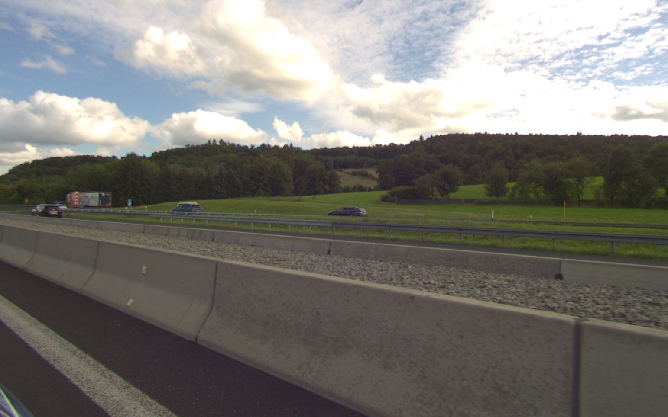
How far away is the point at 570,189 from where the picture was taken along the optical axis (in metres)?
68.1

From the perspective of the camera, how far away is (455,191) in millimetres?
75663

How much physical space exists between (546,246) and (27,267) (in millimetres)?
16419

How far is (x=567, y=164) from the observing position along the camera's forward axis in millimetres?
72725

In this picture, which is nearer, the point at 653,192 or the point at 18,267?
the point at 18,267

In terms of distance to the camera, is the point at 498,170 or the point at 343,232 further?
the point at 498,170

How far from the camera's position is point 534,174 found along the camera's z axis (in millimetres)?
70381

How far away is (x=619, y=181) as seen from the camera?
217 feet

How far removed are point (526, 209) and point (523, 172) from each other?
42.0 ft

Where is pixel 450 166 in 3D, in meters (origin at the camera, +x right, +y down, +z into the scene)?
(20.97, -7.30, 76.47)

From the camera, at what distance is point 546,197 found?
232 feet

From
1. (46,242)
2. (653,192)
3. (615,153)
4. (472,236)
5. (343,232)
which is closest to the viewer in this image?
(46,242)

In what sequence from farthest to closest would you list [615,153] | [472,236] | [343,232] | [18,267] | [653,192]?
[615,153]
[653,192]
[343,232]
[472,236]
[18,267]

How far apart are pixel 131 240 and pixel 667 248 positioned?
744 inches

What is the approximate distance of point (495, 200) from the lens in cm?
7105

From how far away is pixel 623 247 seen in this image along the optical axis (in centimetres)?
1736

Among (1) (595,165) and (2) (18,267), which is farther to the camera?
(1) (595,165)

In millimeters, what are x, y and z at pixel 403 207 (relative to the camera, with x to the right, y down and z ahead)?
(11875, -224, 73210)

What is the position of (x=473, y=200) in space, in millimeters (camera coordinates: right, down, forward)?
(25135, -1312, 76705)

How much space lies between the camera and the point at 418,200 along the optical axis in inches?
3073

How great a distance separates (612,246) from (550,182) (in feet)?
190

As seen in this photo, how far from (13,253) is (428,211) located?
198ft

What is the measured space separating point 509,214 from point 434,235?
4077 cm
